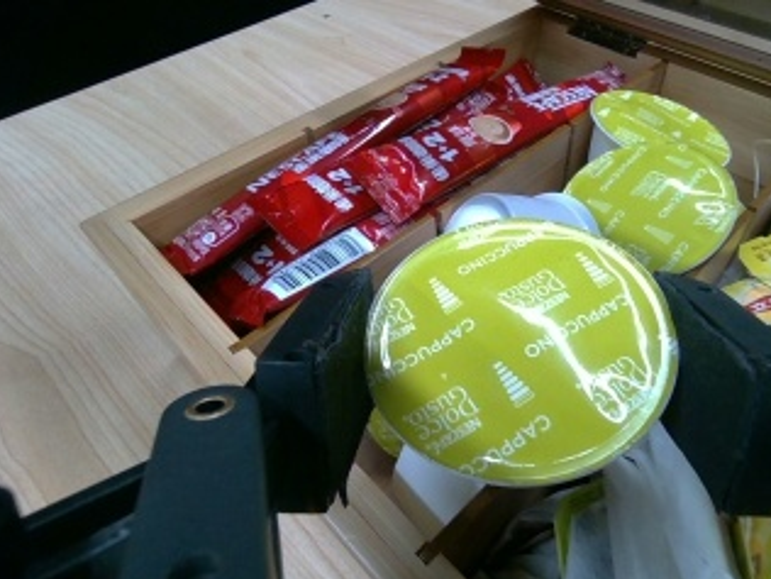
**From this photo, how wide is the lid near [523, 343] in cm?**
4.6 cm

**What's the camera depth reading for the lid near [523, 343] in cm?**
7.9 cm

